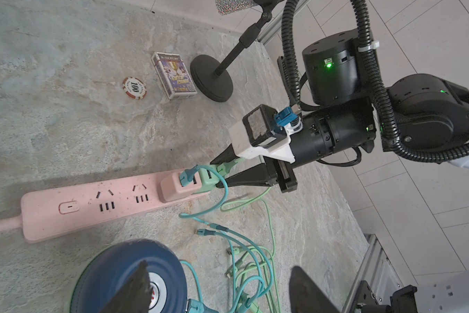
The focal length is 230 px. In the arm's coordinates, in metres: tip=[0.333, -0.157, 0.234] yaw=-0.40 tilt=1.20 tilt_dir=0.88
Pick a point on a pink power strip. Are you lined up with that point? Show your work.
Pink power strip: pixel (65, 210)
Where the gripper would land if lowered straight down: (90, 304)
Error right in the picture ~ -0.053 m
Error up in the picture ~ 0.072 m
Picture right, in the arm's axes = (cos(yaw), sin(yaw)) = (cos(-0.40), sin(-0.40)) = (0.921, -0.389)
Picture up, in the arm's axes = (-sin(yaw), cos(yaw)) = (0.389, 0.921)
Move = error right * picture right + error up * picture up = -0.053 * (0.921, -0.389) + 0.072 * (0.389, 0.921) = (-0.021, 0.087) m
Goal = tip + move = (0.333, -0.157) + (-0.021, 0.087) = (0.312, -0.070) m
Distance to move = sqrt((-0.021)**2 + 0.087**2) = 0.089 m
Lined up (within 0.02 m)? 0.089 >= 0.02, so no
